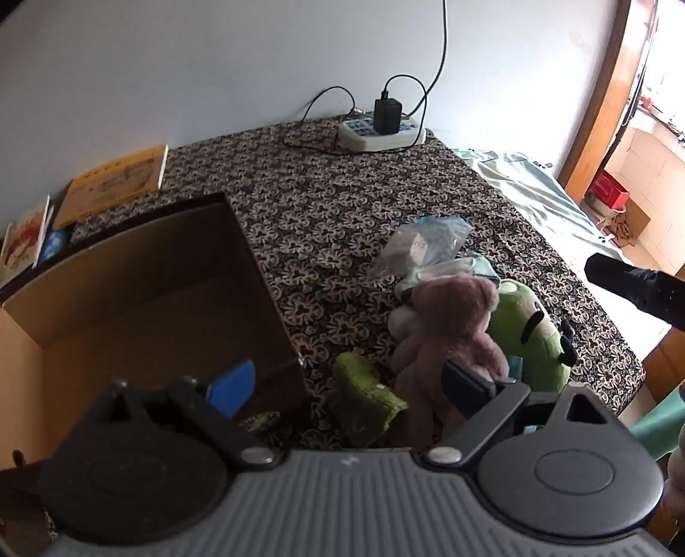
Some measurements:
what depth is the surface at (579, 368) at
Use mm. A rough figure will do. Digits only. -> 325
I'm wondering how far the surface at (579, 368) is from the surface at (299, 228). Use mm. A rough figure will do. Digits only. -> 434
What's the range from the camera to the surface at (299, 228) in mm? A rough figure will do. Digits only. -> 455
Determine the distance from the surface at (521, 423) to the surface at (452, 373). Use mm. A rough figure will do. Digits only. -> 42
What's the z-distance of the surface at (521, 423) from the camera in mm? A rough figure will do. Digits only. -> 85
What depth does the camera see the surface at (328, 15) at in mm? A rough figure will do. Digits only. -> 522
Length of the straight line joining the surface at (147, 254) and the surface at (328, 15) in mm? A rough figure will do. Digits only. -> 634
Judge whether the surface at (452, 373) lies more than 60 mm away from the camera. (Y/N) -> Y
